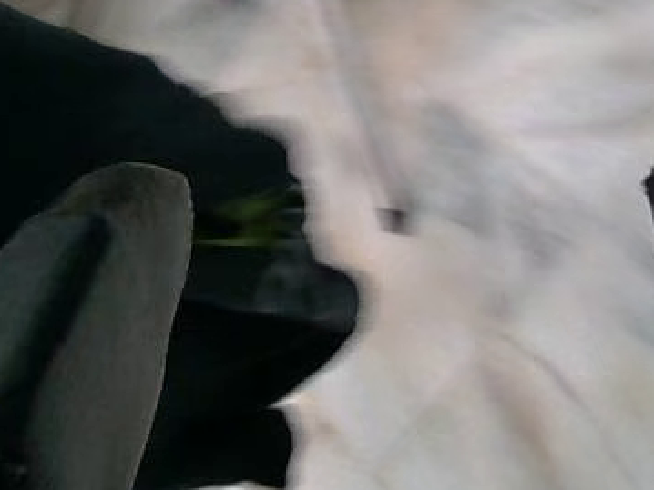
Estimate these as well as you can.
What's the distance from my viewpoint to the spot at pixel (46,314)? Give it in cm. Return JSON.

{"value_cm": 6.8}

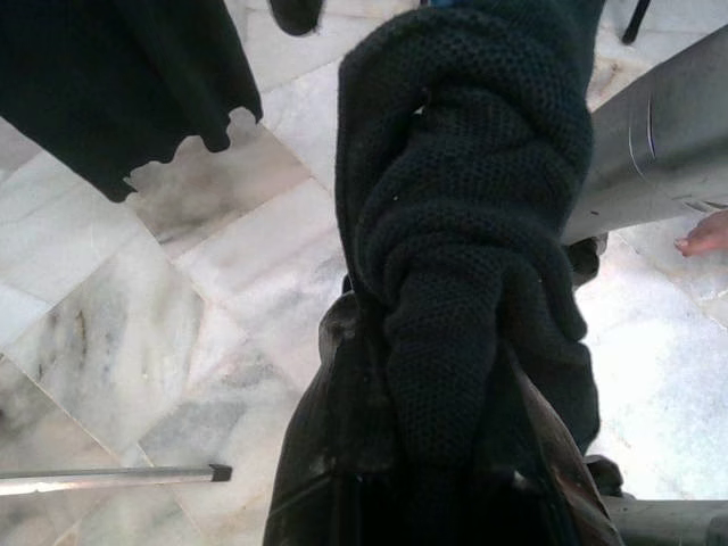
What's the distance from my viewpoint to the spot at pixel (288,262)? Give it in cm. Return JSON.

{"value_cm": 86.9}

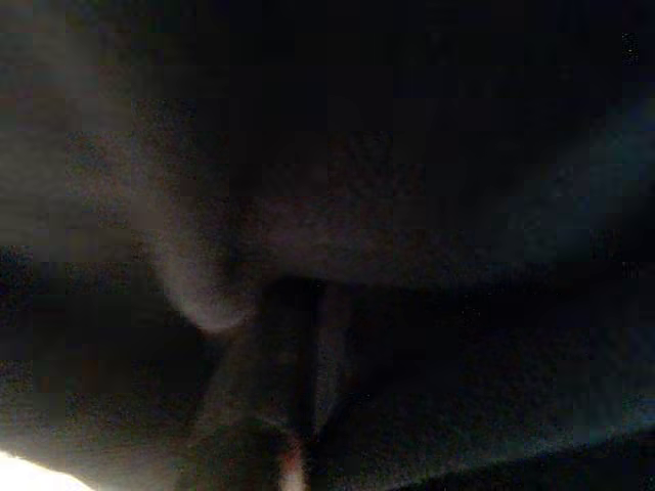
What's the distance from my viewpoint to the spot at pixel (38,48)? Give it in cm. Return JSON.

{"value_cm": 7.0}

